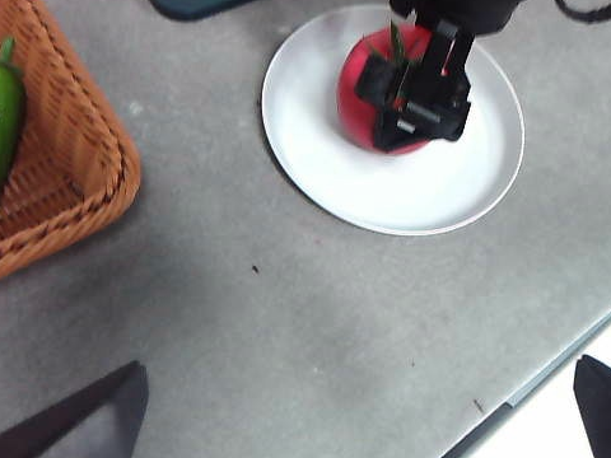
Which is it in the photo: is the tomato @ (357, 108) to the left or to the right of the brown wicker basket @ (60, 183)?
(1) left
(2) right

2

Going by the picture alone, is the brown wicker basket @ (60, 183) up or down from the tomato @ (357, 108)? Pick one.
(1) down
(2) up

1

